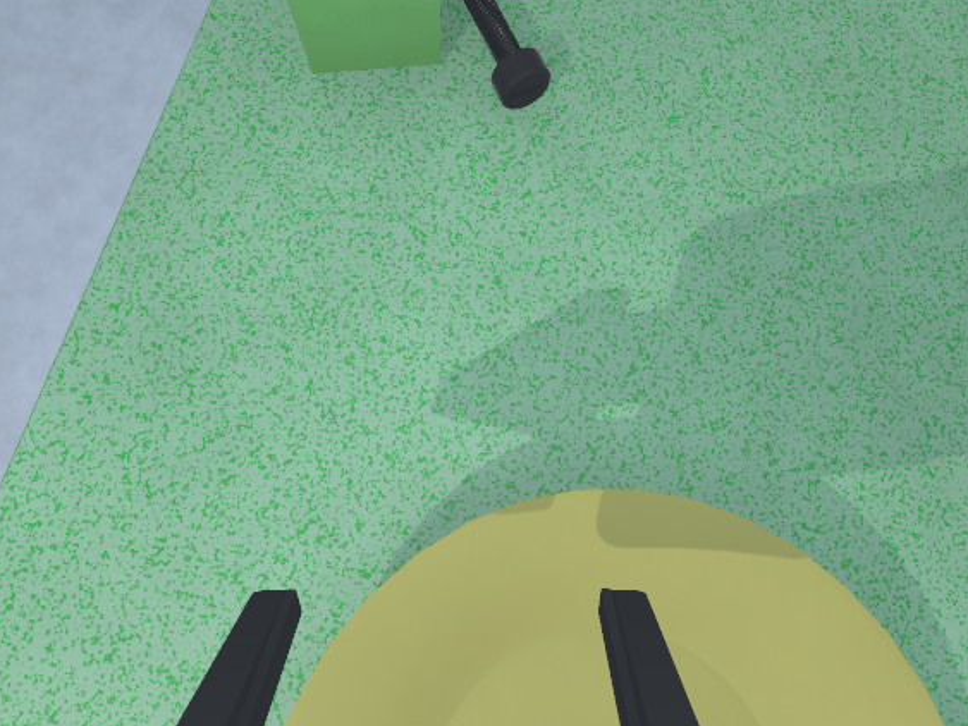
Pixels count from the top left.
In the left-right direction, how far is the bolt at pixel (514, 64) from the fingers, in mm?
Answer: 16 millimeters right
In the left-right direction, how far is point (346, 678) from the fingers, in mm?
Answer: 27 millimeters left
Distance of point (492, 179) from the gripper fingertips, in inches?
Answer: 5.3 inches
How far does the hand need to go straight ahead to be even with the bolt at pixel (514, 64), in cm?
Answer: 12.9 centimeters
